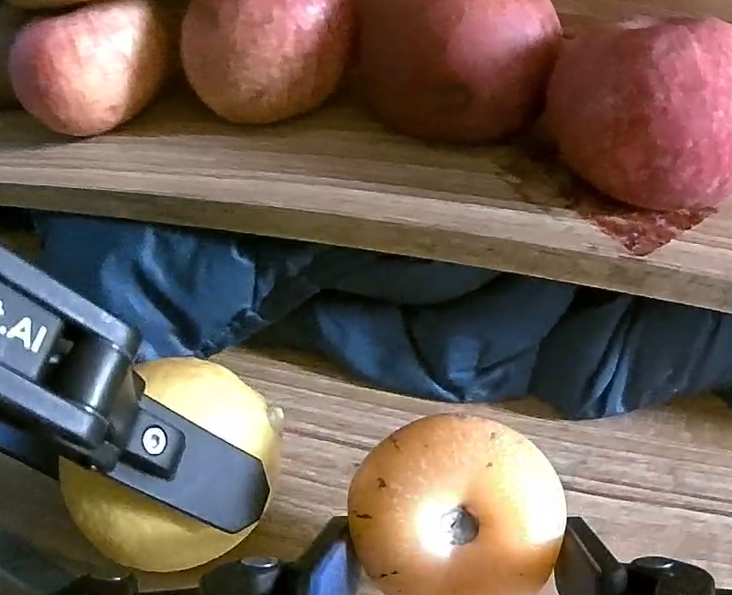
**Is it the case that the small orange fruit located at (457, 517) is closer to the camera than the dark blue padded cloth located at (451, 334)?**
Yes

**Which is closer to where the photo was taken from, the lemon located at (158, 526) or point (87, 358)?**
Point (87, 358)

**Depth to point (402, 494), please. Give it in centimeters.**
~12.4cm

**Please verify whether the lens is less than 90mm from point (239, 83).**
No

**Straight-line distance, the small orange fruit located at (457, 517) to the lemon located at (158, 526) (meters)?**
~0.072m

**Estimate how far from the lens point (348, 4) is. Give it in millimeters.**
~219mm

